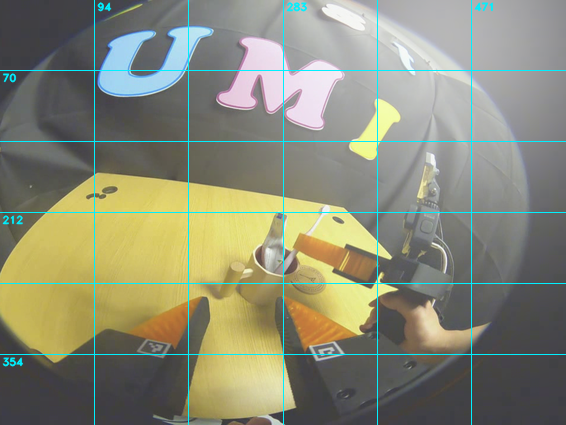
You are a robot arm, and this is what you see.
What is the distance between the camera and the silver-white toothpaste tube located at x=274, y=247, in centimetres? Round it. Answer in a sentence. That's 29 cm.
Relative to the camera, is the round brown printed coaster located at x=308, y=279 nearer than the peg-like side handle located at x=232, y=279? no
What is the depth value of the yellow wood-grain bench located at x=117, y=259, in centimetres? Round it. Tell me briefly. 23 cm or so.
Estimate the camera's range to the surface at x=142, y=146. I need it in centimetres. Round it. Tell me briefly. Looks like 45 cm.
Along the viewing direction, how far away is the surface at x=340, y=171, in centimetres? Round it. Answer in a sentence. I'd say 73 cm.
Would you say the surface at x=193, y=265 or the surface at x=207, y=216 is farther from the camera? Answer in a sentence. The surface at x=207, y=216 is farther.
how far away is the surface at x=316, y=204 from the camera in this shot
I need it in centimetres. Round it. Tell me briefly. About 80 cm.
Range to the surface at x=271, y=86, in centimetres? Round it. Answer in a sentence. The depth is 45 cm.
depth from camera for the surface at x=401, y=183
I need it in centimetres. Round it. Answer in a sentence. The camera is 83 cm from the surface at x=401, y=183.
